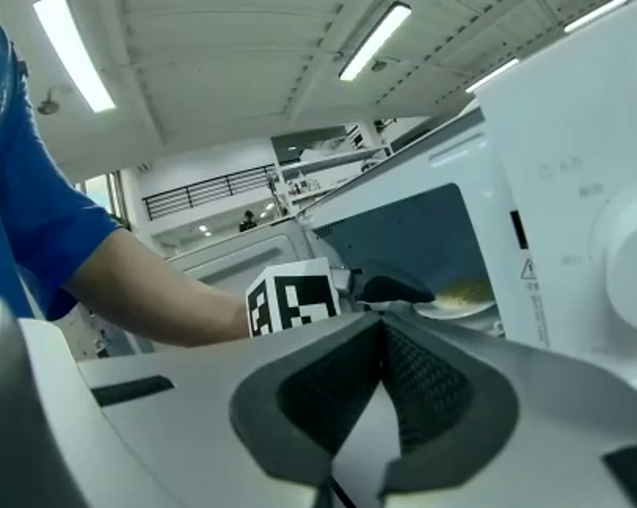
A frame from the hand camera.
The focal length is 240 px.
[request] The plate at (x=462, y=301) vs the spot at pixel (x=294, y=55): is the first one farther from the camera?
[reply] No
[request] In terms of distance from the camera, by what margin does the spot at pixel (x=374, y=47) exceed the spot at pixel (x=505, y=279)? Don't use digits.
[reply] One hundred sixty-three centimetres
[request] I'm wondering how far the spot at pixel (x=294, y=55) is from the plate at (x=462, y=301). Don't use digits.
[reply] Two hundred ninety-four centimetres
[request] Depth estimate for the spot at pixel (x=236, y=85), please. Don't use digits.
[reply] Two hundred forty centimetres
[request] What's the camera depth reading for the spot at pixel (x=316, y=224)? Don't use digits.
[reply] Thirty-five centimetres
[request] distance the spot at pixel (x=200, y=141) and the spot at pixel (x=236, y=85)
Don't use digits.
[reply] One hundred centimetres
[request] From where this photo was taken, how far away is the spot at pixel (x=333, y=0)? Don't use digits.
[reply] One hundred forty centimetres
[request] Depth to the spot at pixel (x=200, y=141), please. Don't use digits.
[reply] Three hundred four centimetres
